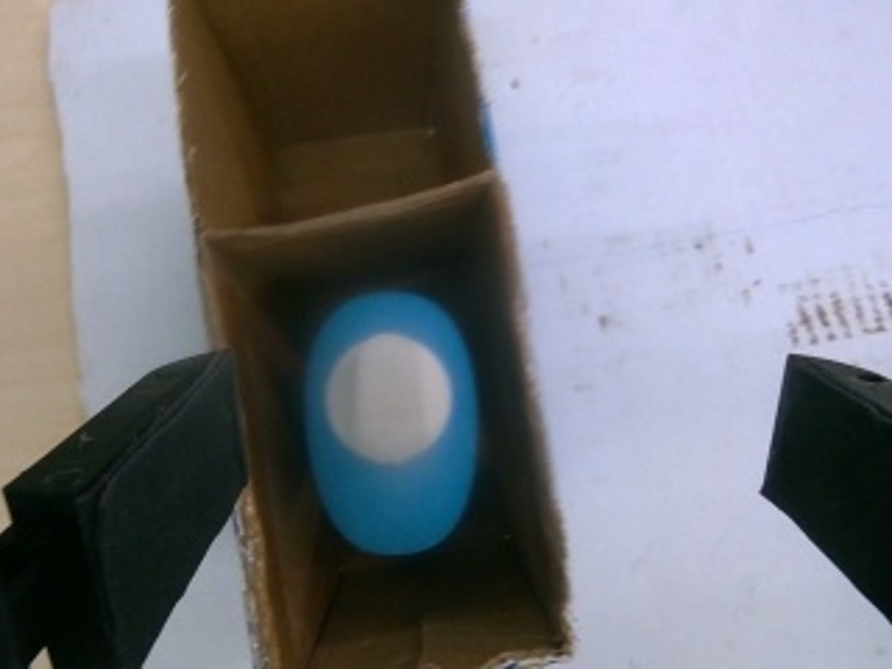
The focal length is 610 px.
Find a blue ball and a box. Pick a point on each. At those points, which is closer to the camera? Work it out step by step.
Blue ball: pixel (391, 419), depth ≈ 21.8 cm
Box: pixel (347, 188), depth ≈ 36.7 cm
Compare the depths: 21.8 < 36.7
Answer: blue ball
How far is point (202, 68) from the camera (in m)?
0.237
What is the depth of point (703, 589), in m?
0.355
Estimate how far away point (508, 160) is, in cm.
37.8
